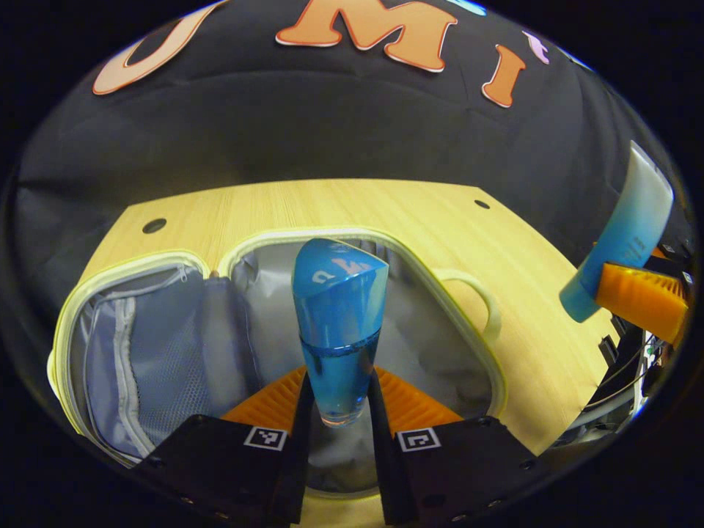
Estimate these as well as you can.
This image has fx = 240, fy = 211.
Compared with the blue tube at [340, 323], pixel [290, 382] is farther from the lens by 3.6 centimeters.
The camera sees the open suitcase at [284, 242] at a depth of 26.3 centimeters.
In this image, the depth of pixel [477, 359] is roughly 17.6 centimeters.
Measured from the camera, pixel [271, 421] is 7.3 centimeters away.
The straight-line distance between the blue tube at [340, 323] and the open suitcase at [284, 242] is 20.6 centimeters.
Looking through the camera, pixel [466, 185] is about 71.2 centimeters away.
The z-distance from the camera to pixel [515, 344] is 26.9 centimeters.
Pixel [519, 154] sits 64.1 centimeters from the camera.
